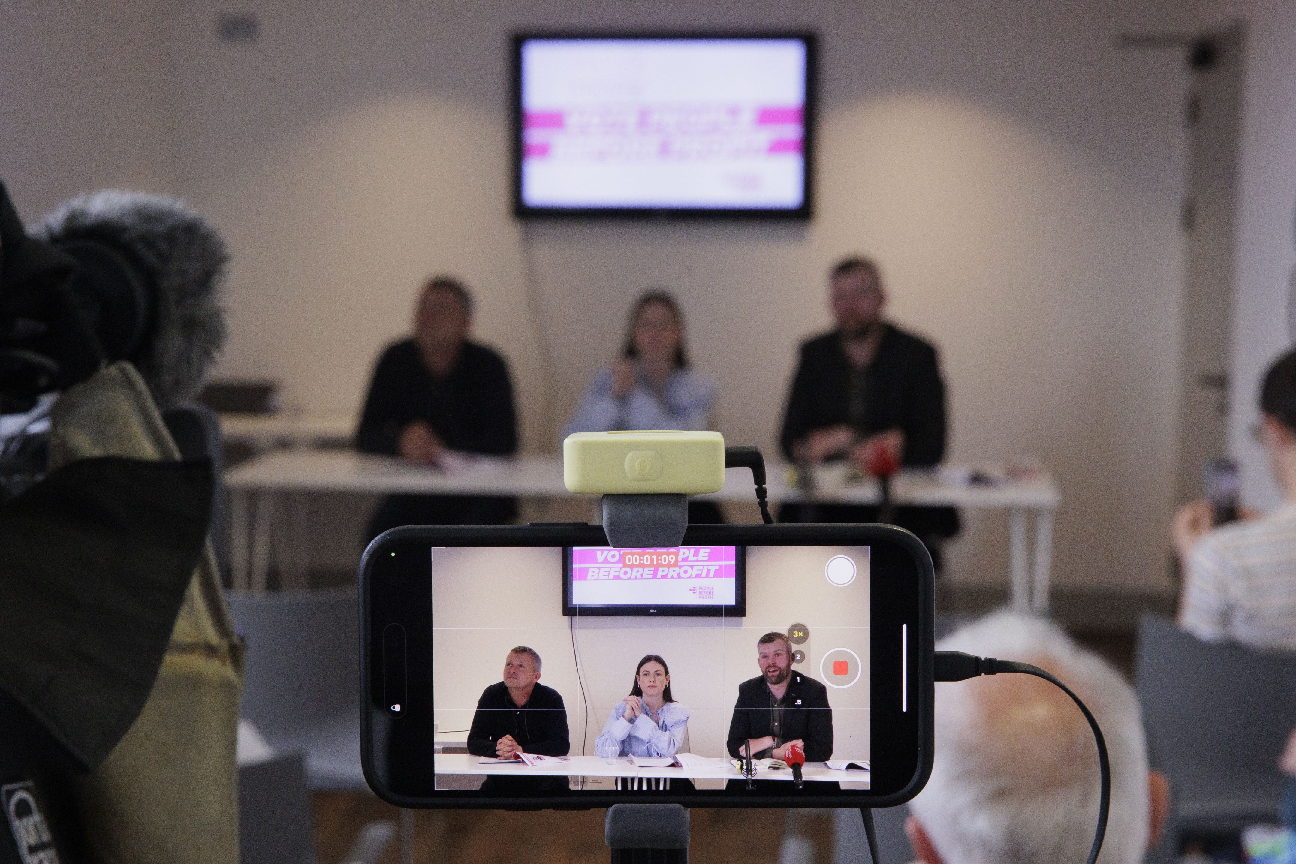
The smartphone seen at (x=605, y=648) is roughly 2.7 inches across.
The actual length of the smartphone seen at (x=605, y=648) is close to 6.2 inches.
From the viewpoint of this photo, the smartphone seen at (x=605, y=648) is 18.7 inches away.
